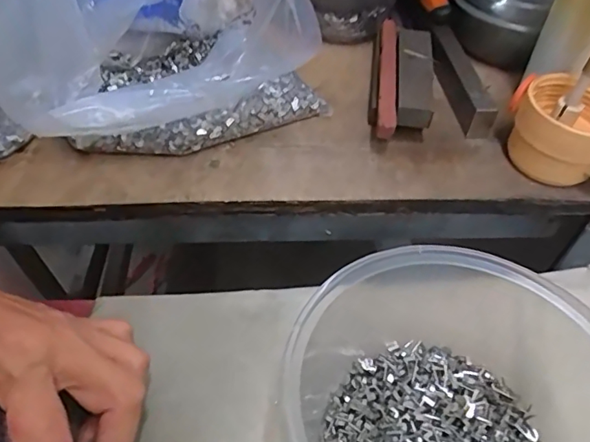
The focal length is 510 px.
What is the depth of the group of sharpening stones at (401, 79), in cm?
37.7
